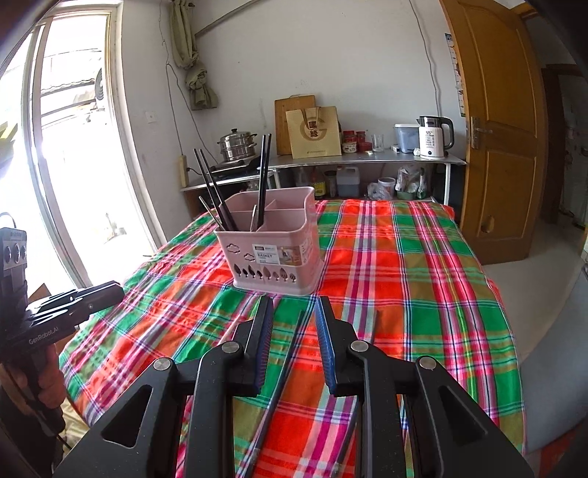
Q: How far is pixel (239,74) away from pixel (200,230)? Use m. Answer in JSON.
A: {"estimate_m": 1.509}
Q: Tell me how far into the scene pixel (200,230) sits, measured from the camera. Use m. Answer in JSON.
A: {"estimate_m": 0.633}
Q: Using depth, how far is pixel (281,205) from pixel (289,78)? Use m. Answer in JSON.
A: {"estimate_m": 1.495}
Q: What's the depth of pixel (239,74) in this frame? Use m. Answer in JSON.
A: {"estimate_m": 1.365}
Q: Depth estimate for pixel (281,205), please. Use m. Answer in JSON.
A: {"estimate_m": 0.376}
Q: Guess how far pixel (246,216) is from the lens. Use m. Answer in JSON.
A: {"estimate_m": 0.356}
